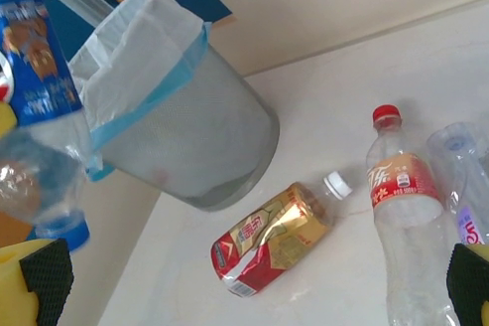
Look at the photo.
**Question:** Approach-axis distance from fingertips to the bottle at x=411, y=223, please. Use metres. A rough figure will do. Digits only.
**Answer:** 0.20

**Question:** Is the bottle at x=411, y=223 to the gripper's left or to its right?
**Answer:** right

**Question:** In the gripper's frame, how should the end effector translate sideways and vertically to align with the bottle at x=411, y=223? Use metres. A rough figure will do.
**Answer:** right by 0.14, then down by 0.16

